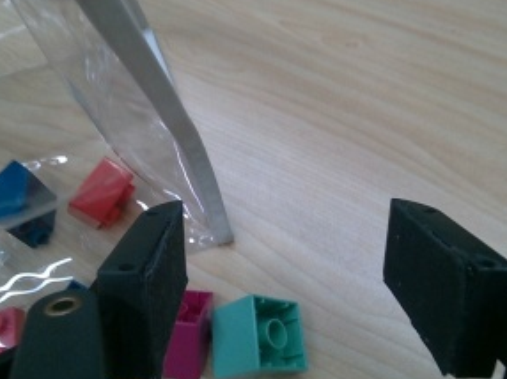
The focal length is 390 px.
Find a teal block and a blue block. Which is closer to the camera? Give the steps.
Teal block: at (257, 330), depth ≈ 16.8 cm
Blue block: at (15, 193), depth ≈ 20.2 cm
Comparison: 16.8 < 20.2
Answer: teal block
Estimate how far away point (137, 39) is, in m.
0.109
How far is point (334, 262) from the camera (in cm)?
20.5
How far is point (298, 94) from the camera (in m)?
0.266
